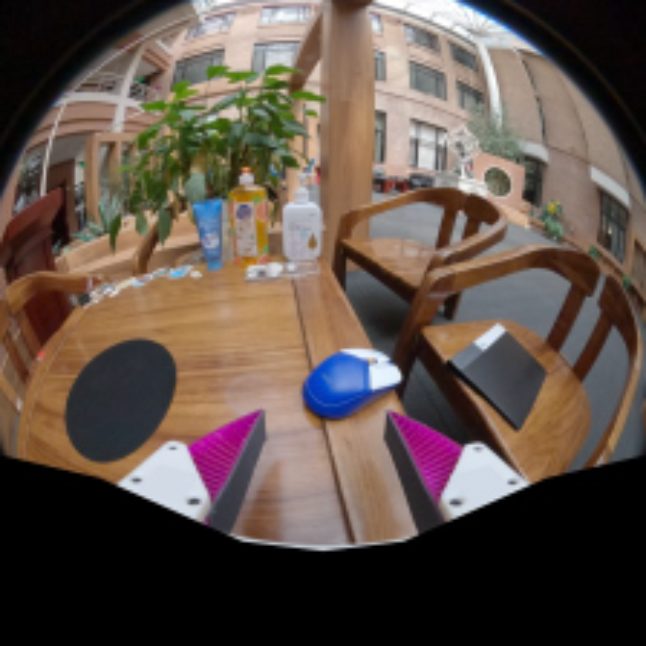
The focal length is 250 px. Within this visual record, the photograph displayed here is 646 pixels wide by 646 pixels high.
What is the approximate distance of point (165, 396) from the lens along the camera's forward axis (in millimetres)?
242

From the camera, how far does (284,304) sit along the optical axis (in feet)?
1.34

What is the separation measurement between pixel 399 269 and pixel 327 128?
3.604ft

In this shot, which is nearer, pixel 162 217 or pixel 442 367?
pixel 442 367

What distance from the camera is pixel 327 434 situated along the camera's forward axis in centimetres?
22.2

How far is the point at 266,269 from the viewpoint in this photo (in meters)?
0.49

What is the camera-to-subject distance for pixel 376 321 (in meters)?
1.39

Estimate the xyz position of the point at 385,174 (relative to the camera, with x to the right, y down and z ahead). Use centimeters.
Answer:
(159.8, -383.4, 560.3)

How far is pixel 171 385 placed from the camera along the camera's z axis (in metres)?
0.26

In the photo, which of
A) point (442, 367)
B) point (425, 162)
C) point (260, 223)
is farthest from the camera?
point (425, 162)

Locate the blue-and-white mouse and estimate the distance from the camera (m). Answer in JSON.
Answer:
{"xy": [353, 382], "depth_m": 0.233}

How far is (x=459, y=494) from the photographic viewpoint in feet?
0.21

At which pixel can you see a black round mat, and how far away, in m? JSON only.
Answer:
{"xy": [119, 399], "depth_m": 0.224}

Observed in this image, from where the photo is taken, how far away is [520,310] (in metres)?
1.56

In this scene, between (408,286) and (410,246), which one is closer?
(408,286)

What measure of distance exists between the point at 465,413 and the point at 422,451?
460 millimetres

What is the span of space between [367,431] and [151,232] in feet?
3.67

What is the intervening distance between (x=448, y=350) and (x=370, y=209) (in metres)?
0.88

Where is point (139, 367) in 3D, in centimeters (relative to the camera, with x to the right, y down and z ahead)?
(-25.0, 6.2, 27.2)
